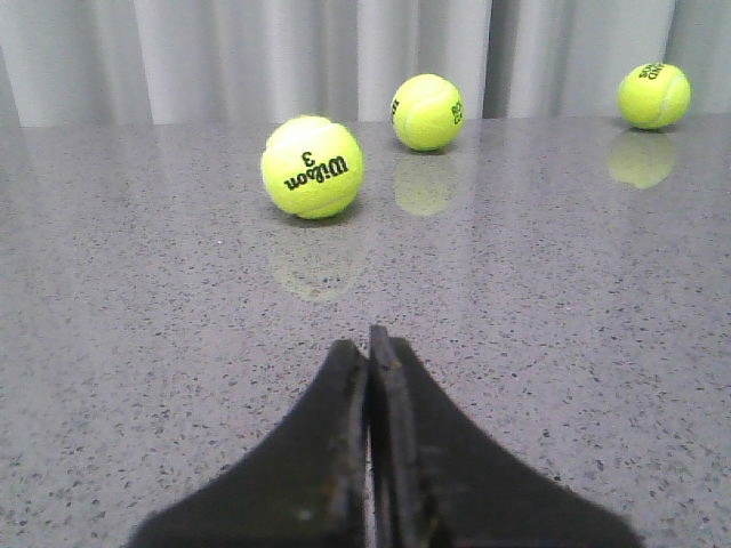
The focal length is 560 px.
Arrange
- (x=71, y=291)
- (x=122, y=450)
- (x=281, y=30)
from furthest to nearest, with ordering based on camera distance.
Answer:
(x=281, y=30) > (x=71, y=291) > (x=122, y=450)

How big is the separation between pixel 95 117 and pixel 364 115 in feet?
1.038

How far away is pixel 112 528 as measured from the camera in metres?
0.175

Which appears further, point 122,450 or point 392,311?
point 392,311

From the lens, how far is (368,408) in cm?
10.7

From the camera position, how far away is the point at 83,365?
0.817 ft

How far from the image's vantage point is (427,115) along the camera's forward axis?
498mm

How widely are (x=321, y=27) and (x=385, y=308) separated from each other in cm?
43.9

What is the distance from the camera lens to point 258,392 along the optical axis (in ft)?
0.756

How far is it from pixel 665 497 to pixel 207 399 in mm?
168

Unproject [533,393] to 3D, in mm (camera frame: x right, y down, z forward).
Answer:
(67, 58, 226)

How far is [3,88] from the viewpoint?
621 millimetres

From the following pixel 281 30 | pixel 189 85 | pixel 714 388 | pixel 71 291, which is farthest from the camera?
pixel 189 85

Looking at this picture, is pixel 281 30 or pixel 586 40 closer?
pixel 281 30

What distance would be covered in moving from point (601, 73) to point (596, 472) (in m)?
0.577

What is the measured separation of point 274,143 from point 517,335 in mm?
202

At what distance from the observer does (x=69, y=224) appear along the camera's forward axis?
393 millimetres

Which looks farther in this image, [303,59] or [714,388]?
[303,59]

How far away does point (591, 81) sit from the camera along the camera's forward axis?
2.177 ft

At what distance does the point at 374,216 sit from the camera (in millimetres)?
396

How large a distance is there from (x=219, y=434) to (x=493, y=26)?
567 millimetres

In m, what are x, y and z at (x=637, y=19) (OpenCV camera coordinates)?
(0.300, -0.253, 0.624)

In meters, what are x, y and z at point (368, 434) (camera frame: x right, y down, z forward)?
(0.000, 0.035, 0.106)
